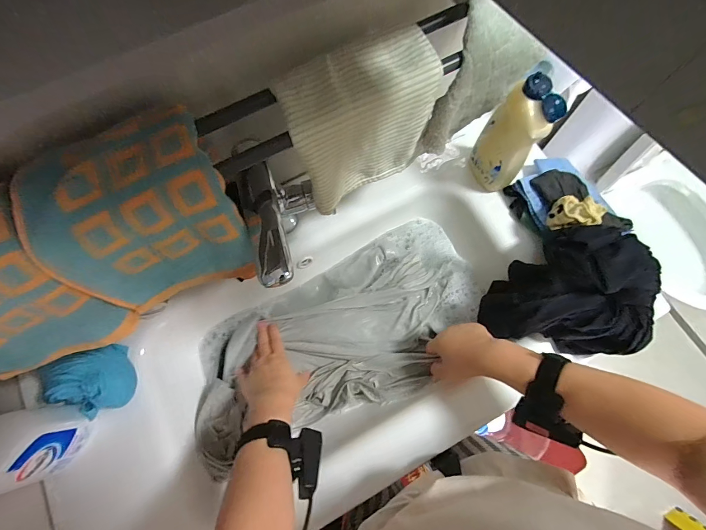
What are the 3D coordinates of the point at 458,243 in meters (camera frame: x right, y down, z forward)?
(0.188, -0.038, 0.607)

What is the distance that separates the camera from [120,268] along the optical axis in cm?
32.4

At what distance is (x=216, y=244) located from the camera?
0.35 m

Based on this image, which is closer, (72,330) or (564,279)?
(72,330)

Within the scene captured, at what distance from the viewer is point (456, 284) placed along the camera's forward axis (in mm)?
589

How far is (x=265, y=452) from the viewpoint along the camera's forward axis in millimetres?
361

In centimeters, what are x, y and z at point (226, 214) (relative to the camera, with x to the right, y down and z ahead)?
(-12.0, -4.8, 32.6)

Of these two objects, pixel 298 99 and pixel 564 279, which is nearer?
pixel 298 99

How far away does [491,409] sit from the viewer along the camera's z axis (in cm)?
47.7

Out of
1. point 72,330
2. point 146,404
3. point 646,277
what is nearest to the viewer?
point 72,330

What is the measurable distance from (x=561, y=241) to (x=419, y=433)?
32.6 cm

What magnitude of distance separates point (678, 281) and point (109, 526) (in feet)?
4.66

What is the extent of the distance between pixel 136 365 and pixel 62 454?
0.13m

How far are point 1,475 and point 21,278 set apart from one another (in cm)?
24.1

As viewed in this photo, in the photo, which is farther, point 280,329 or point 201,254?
point 280,329

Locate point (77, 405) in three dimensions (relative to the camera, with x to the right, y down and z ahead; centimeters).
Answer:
(-36.3, 18.5, 45.0)

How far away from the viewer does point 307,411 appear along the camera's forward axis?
561 mm

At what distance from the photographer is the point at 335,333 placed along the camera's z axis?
0.58 m

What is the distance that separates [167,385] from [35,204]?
1.136ft

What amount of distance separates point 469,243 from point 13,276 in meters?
0.58

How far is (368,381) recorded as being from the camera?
547mm

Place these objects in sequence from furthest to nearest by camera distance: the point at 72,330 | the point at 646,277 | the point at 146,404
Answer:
1. the point at 146,404
2. the point at 646,277
3. the point at 72,330

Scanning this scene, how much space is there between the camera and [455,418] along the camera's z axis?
1.591ft
